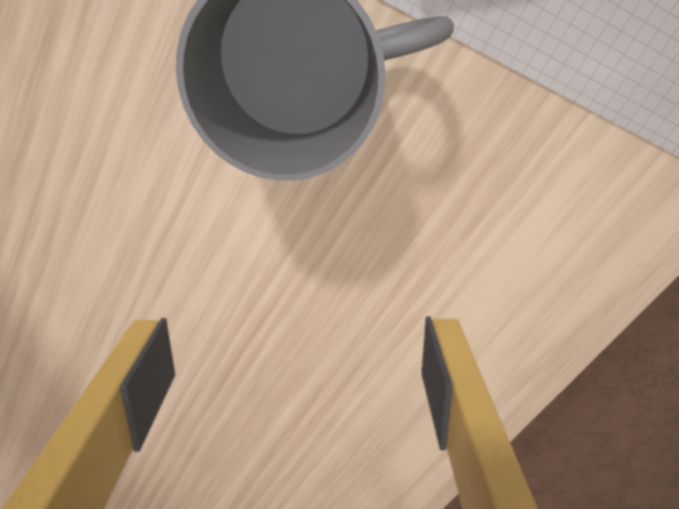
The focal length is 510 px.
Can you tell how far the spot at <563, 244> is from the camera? Approximately 13.6 inches.
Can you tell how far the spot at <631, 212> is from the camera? Approximately 13.2 inches.
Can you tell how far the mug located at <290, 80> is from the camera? Approximately 11.4 inches.
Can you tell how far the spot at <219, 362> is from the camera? Approximately 15.3 inches.
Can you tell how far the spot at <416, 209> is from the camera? Approximately 13.1 inches.
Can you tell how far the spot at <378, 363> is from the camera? Approximately 15.3 inches.
